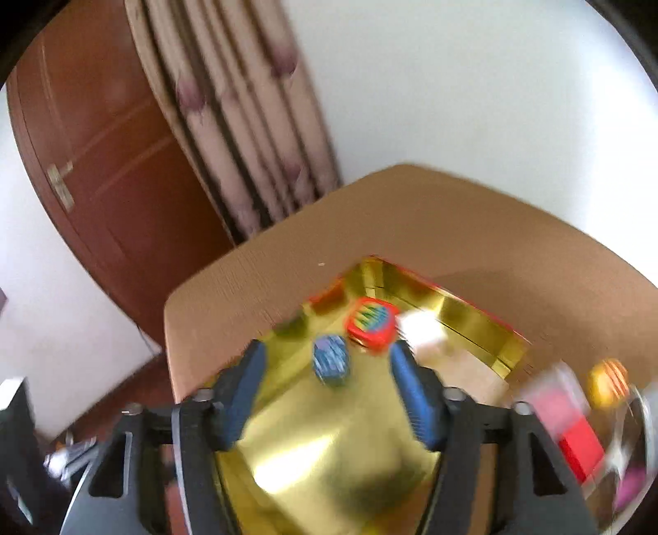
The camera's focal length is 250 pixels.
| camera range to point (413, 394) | 0.080 m |
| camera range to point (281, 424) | 0.209 m |
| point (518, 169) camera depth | 0.313 m |
